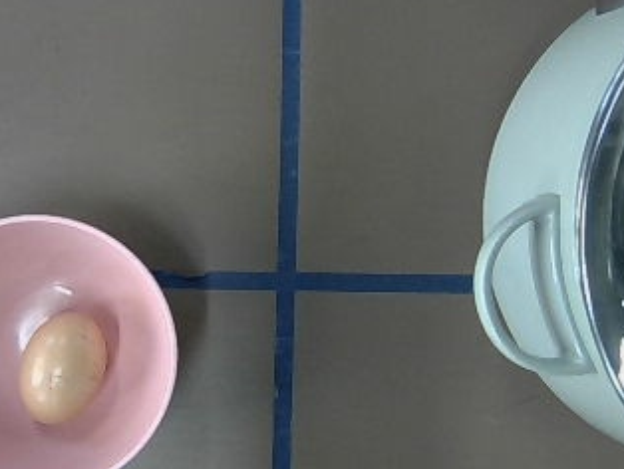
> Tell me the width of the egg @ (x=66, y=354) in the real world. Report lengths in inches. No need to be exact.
2 inches
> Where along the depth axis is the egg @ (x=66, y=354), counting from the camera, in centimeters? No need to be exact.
45 centimeters
